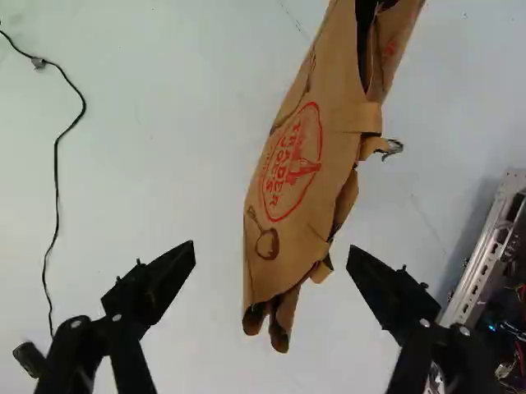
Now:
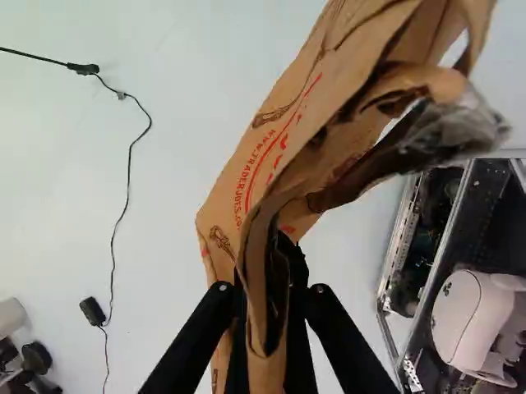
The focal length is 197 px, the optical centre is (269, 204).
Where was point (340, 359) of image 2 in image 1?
on the gripper
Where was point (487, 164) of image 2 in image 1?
out of view
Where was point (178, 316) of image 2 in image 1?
hidden
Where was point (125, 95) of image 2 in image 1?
[44, 63]
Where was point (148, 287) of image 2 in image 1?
hidden
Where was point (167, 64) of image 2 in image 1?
[108, 10]
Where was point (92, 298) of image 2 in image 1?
[28, 343]
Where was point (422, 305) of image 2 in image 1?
out of view
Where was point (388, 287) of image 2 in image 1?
hidden
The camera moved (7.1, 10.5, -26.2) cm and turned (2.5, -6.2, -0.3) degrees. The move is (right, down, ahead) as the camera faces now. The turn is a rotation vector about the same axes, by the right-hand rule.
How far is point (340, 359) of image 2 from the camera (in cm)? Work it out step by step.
Same point in image 1: it moves with the camera, so can't triangulate
Depth ≈ 9.5 cm
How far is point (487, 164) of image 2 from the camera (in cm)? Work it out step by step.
Same point in image 1: out of view, so can't triangulate
Depth ≈ 32.8 cm
